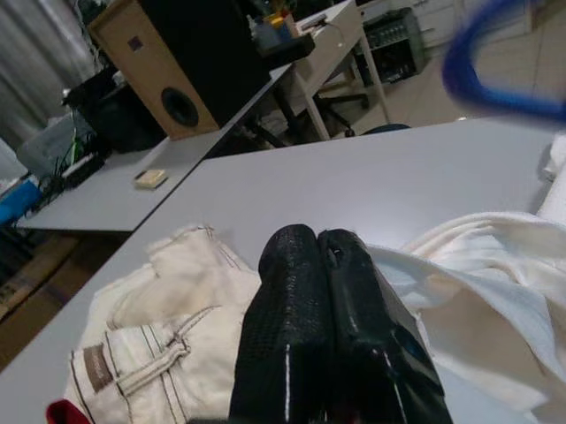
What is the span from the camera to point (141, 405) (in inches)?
9.86

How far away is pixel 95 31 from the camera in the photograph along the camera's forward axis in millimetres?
901

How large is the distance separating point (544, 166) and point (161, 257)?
469 mm

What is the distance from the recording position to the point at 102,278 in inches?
24.19

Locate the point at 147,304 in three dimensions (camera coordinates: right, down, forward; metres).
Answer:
(-0.149, 0.095, 0.382)

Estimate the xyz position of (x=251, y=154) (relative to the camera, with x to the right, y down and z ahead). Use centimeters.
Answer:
(-6.9, -12.7, 72.8)

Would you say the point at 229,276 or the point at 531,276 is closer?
the point at 531,276

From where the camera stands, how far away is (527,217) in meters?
0.217

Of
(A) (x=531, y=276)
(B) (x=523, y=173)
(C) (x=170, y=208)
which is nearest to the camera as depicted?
(A) (x=531, y=276)

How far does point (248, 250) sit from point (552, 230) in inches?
13.70

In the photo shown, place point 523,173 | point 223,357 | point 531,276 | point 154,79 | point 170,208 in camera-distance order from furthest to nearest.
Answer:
point 154,79 → point 170,208 → point 523,173 → point 223,357 → point 531,276

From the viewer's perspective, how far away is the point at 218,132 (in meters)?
0.908

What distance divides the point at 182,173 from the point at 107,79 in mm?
552

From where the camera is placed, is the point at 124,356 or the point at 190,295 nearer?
the point at 124,356

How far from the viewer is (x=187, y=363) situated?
260 millimetres

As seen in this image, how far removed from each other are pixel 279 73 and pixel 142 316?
0.891 m

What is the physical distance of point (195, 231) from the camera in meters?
0.500

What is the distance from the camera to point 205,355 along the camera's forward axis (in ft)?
0.842

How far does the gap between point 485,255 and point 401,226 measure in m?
0.164

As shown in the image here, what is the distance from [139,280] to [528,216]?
478 millimetres

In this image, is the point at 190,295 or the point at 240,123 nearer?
the point at 190,295

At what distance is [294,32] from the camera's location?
3.920 ft

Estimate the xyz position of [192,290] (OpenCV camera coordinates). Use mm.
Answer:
(-99, 79, 379)
